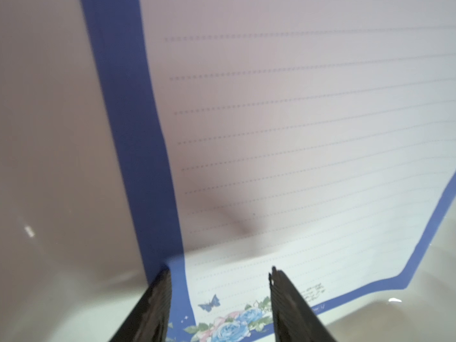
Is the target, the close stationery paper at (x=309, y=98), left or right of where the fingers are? right
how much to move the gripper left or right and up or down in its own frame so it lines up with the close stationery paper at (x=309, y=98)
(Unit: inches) 1.2 right, then 2.8 up
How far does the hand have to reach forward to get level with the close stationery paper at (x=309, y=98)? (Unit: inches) 0.5
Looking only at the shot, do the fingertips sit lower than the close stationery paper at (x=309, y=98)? yes
